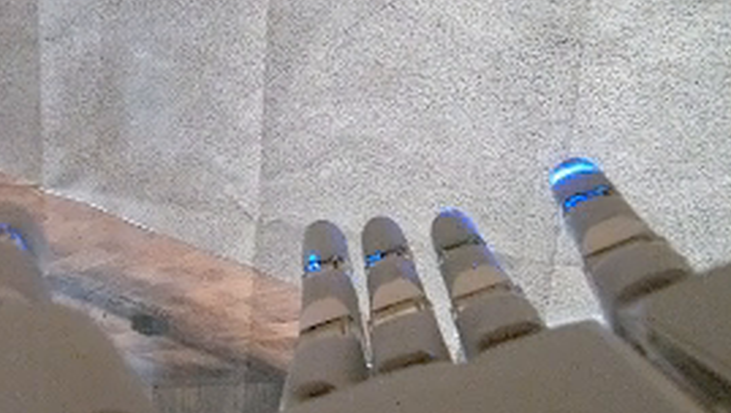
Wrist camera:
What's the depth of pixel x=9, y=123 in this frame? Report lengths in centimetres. Approx. 53.5 cm
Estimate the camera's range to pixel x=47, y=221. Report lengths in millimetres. Approx. 541 mm
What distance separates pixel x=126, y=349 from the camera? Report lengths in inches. Approx. 21.2 in
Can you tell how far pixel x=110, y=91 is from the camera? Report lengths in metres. Approx. 0.503 m
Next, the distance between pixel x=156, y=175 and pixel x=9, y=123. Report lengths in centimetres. Approx. 17.4 cm
